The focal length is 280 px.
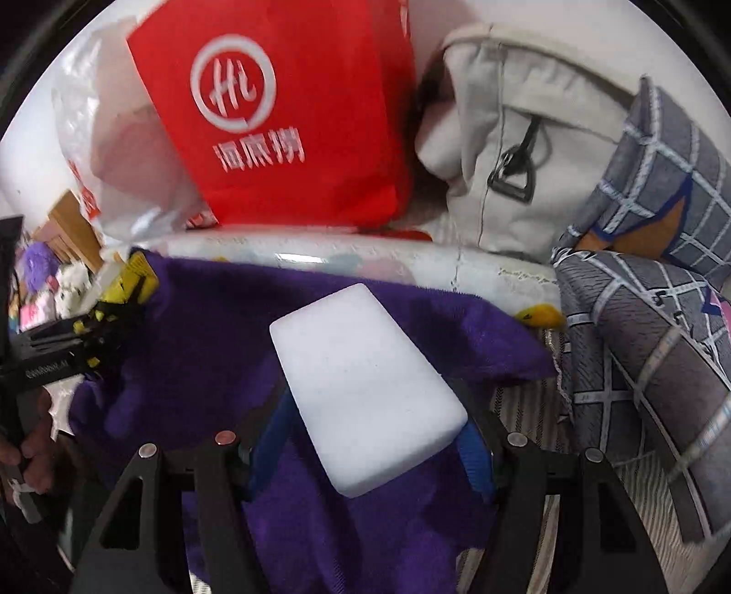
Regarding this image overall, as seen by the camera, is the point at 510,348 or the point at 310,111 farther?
the point at 310,111

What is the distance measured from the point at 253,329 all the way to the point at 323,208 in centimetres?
11.7

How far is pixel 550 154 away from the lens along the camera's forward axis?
0.134 meters

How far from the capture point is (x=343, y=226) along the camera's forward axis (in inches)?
9.58

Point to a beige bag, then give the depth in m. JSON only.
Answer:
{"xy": [516, 137], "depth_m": 0.143}

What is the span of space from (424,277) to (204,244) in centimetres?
19.4

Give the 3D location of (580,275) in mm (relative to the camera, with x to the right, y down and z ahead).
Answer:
(117, -20, 125)

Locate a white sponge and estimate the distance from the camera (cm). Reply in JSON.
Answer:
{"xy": [366, 389], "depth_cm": 9.0}

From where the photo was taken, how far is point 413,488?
5.04 inches

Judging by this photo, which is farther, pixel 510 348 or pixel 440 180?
pixel 440 180

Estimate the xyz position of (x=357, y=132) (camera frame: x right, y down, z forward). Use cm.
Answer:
(-1.0, -12.3, 16.7)

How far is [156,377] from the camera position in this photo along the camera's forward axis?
186 mm

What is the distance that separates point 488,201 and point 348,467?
188 mm

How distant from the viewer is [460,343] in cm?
14.4

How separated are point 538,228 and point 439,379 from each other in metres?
0.147

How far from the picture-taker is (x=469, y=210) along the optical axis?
0.662 feet

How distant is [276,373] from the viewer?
0.174 m

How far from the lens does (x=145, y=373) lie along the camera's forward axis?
0.619ft
